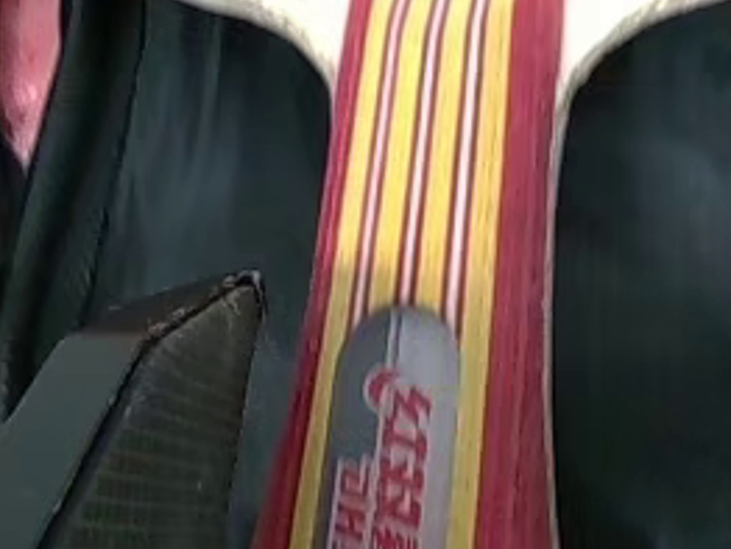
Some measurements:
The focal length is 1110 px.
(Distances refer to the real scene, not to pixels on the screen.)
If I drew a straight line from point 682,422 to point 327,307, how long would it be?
About 0.047 meters

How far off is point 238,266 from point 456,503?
About 0.057 meters

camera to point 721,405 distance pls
About 0.130 meters

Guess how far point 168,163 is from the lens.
About 0.157 meters

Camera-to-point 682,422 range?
About 0.130 meters

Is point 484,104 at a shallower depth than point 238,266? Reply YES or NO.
YES

